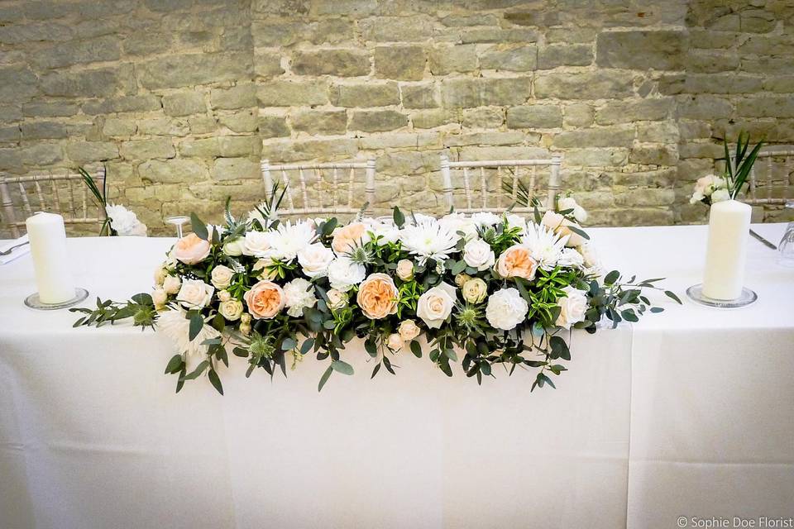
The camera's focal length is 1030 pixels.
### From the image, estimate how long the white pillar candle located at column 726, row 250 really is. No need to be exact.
0.2 meters

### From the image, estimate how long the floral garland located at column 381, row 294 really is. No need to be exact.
1.1 meters

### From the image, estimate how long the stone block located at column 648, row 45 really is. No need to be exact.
0.3 meters

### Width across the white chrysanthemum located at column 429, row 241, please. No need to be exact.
0.1 meters

